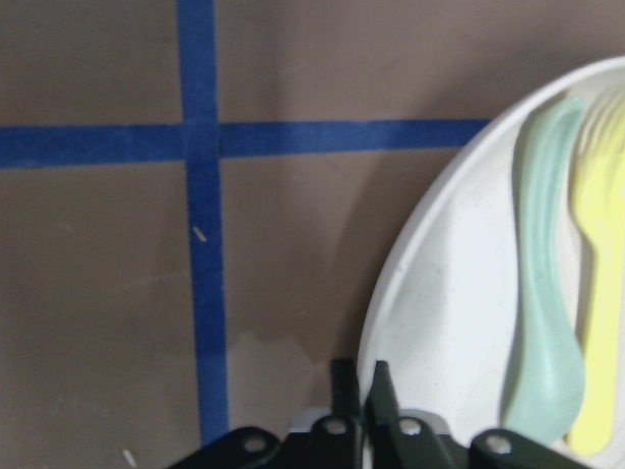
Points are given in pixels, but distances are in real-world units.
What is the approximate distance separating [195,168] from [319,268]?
5.7cm

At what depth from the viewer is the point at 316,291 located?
17.4cm

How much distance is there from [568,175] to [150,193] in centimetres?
15.3

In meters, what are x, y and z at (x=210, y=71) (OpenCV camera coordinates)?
(-0.030, -0.048, 0.139)

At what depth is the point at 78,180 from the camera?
0.132 m

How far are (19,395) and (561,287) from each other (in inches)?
7.93

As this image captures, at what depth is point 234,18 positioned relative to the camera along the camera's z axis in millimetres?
138

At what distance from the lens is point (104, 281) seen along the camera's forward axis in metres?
0.141

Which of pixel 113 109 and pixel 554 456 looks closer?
pixel 554 456

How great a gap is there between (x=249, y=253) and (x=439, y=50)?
10.0cm

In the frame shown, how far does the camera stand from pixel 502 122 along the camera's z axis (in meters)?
0.158

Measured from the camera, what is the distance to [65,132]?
0.419 ft

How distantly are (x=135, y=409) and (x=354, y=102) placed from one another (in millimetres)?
125

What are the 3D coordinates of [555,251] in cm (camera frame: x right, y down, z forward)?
(9.9, 0.7, 19.2)

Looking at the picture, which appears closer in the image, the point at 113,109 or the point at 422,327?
the point at 113,109

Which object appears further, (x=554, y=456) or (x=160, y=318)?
(x=160, y=318)

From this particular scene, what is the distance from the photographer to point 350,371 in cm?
13.7

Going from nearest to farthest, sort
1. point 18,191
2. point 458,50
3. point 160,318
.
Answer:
point 18,191, point 160,318, point 458,50

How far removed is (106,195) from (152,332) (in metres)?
0.046

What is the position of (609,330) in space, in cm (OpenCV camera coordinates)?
(13.3, 4.3, 21.0)

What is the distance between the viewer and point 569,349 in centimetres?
20.0

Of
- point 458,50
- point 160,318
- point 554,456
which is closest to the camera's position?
point 554,456

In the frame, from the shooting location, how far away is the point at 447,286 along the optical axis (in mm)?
178
